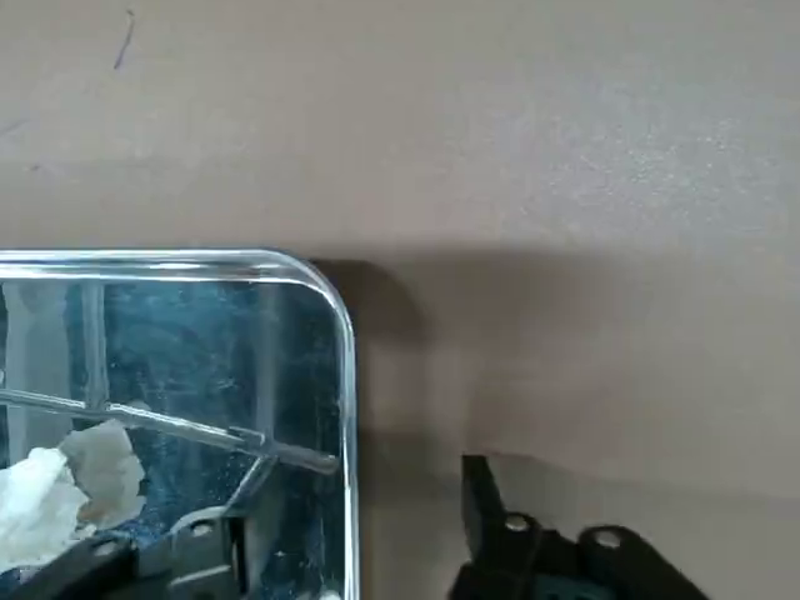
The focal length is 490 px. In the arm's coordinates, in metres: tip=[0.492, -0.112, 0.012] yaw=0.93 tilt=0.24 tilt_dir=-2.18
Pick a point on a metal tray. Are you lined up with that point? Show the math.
Metal tray: at (218, 350)
Going straight down, the gripper lands at: (381, 461)
Error right in the picture ≈ -0.055 m
Error up in the picture ≈ 0.037 m
Picture right, in the arm's axes = (cos(yaw), sin(yaw)) = (cos(0.93), sin(0.93)) = (0.598, 0.802)
Picture up, in the arm's axes = (-sin(yaw), cos(yaw)) = (-0.802, 0.598)
Move = error right × picture right + error up × picture up = -0.055 × (0.598, 0.802) + 0.037 × (-0.802, 0.598) = (-0.063, -0.022) m
New position = tip + move = (0.492, -0.112) + (-0.063, -0.022) = (0.429, -0.134) m
Distance to move = √((-0.063)² + (-0.022)²) = 0.067 m
Lined up (within 0.02 m)? 0.067 ≥ 0.02, so no
